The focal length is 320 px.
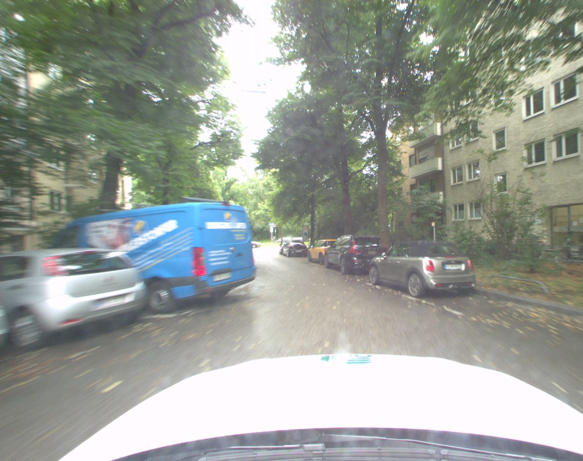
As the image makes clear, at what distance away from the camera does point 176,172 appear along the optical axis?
79.3ft

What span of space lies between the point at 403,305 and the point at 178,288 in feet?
15.6

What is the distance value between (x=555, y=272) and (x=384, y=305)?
586 cm

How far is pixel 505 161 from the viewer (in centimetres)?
1800

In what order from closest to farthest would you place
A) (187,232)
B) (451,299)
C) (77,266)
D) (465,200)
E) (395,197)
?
(77,266), (187,232), (451,299), (465,200), (395,197)

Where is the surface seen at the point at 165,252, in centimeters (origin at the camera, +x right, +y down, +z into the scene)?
(-254, 46, 715)

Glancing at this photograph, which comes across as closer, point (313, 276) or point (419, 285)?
point (419, 285)

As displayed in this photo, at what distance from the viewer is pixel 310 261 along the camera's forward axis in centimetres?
2014

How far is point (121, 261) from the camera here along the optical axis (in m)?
6.13

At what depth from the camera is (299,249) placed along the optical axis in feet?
89.9

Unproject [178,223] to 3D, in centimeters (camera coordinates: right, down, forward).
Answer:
(-225, -13, 705)

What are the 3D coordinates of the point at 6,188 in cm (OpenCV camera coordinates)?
(-652, -96, 866)

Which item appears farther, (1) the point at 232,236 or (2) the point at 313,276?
(2) the point at 313,276

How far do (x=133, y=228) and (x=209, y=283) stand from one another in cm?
222

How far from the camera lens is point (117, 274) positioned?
5987mm

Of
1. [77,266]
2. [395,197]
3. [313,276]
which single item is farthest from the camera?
[395,197]

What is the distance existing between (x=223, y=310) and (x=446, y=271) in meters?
5.31

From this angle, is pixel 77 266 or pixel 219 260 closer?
pixel 77 266

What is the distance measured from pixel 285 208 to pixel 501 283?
84.0 ft

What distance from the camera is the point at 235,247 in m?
7.48

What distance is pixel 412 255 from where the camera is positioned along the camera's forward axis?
319 inches

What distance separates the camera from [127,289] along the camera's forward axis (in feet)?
20.0

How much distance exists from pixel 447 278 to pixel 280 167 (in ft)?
54.8
